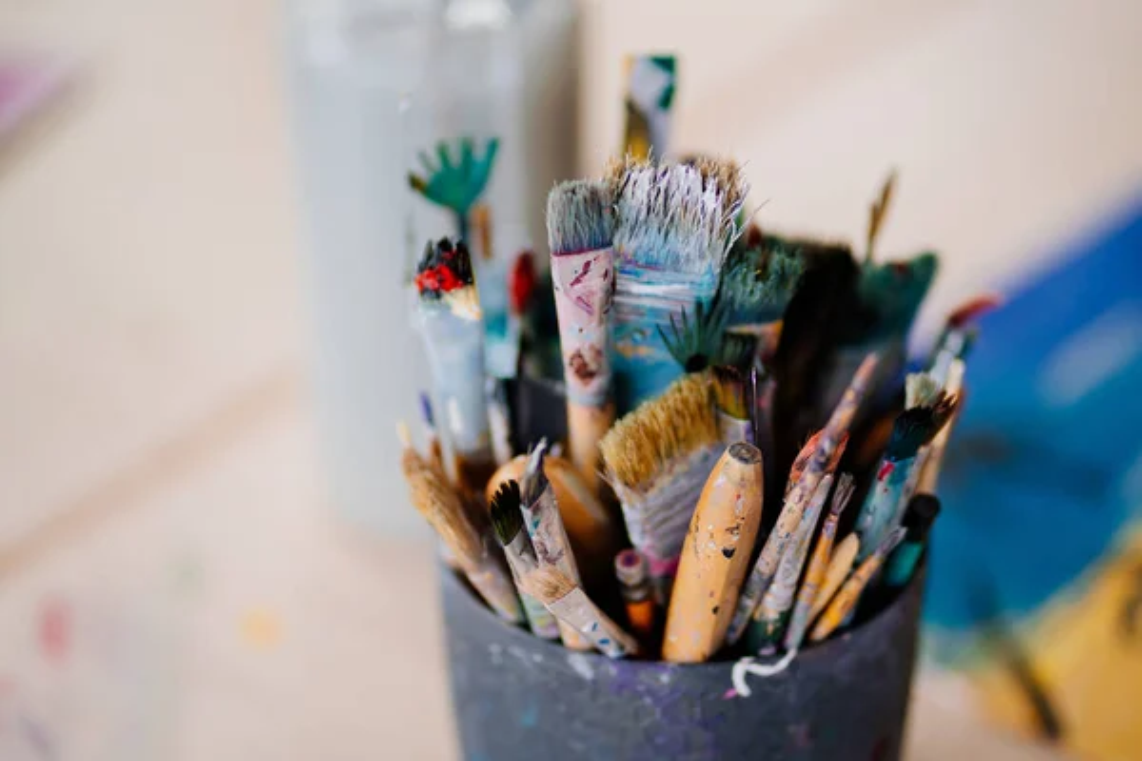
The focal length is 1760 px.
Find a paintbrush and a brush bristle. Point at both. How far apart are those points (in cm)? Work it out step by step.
Paintbrush: pixel (585, 311), depth ≈ 40.5 cm
Brush bristle: pixel (678, 215), depth ≈ 39.2 cm
Gap across the image ≈ 2.9 cm
Depth gap = 40.5 − 39.2 = 1.3 cm
Straight-line distance = √(gap across the image² + depth gap²) = √(2.9² + 1.3²) = 3.2 cm
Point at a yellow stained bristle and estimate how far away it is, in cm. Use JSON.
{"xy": [661, 432], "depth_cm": 40.4}
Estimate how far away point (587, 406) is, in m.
0.430
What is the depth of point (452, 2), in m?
0.577
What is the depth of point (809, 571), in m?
0.409
